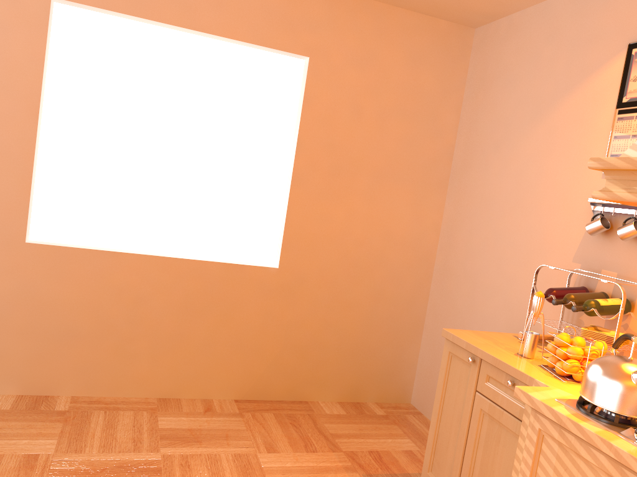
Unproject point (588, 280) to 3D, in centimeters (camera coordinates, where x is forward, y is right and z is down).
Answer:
(263, 128, 20)

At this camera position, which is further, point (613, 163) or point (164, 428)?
point (164, 428)

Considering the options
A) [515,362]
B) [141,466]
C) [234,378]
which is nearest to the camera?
[515,362]

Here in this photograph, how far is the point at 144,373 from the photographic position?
3.42m

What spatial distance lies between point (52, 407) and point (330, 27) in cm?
281

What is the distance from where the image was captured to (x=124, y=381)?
3.39 metres

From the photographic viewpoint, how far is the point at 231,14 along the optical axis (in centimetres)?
330

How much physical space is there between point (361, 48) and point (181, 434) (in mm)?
2589

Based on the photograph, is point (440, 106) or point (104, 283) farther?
point (440, 106)

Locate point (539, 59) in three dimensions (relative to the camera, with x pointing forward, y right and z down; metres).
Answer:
(3.14, 1.26, -1.02)

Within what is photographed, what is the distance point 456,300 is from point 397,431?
0.93 metres

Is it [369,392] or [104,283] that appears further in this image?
[369,392]

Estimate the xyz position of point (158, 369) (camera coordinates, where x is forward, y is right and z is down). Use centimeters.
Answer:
(344, -100, 82)

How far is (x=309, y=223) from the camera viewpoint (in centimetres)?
362

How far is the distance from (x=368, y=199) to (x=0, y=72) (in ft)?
7.45

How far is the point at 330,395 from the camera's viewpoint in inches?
151

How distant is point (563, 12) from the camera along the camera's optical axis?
299cm

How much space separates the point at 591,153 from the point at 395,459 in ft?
6.38

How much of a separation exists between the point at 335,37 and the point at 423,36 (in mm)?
630

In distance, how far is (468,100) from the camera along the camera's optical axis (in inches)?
149

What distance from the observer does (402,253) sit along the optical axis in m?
3.86

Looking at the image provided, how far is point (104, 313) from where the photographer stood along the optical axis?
3.30 meters

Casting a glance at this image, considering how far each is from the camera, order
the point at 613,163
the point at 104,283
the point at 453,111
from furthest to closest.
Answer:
the point at 453,111, the point at 104,283, the point at 613,163
